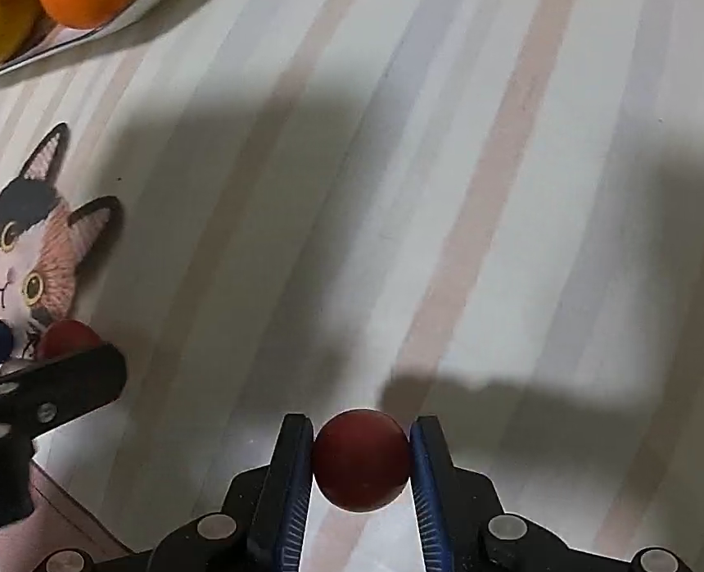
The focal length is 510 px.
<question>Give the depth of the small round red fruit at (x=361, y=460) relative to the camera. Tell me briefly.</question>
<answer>Looks like 4.5 inches.</answer>
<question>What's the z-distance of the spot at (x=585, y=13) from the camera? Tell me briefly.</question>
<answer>It's 6.4 inches away.</answer>
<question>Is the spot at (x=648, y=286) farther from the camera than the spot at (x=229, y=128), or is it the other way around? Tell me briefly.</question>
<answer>My answer is the spot at (x=229, y=128).</answer>
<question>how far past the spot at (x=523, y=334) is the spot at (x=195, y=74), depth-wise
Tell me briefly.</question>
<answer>The spot at (x=195, y=74) is 2.1 inches farther back.</answer>
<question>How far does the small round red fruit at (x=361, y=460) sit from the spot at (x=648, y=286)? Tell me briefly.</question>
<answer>About 4.2 inches.</answer>
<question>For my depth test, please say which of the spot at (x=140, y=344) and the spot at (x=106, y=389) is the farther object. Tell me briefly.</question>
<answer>the spot at (x=140, y=344)</answer>
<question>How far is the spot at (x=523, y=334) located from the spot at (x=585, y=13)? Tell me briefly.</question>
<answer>Straight line: 5.1 inches.</answer>
